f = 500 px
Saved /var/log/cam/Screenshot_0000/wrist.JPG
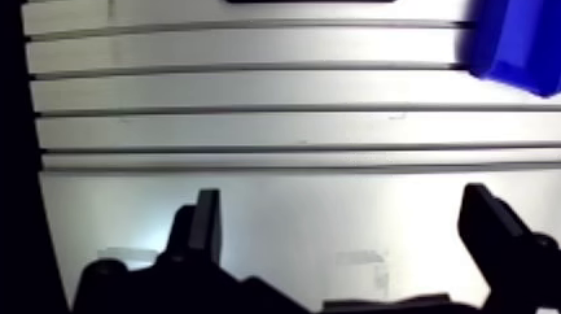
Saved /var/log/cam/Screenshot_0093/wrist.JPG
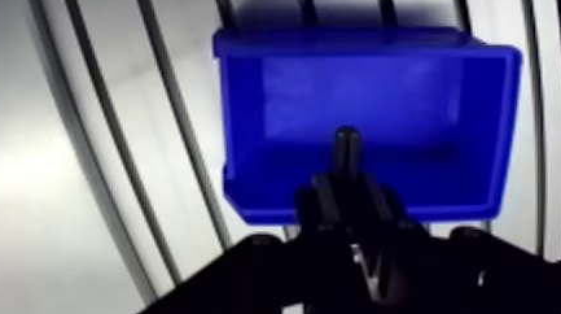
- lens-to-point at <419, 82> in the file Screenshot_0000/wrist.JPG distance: 572 millimeters
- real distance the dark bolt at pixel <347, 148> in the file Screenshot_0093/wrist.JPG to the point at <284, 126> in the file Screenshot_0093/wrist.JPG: 168 millimeters
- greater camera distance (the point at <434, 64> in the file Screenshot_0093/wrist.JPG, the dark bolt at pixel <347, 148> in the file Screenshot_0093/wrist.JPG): The point at <434, 64> in the file Screenshot_0093/wrist.JPG
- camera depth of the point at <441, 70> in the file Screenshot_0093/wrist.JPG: 316 millimeters
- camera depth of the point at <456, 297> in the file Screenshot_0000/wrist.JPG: 660 millimeters
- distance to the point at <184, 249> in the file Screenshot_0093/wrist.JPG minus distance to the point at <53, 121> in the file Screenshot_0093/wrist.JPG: 50 millimeters
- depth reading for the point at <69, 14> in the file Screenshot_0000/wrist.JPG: 546 millimeters
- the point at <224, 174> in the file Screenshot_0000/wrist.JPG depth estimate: 604 millimeters
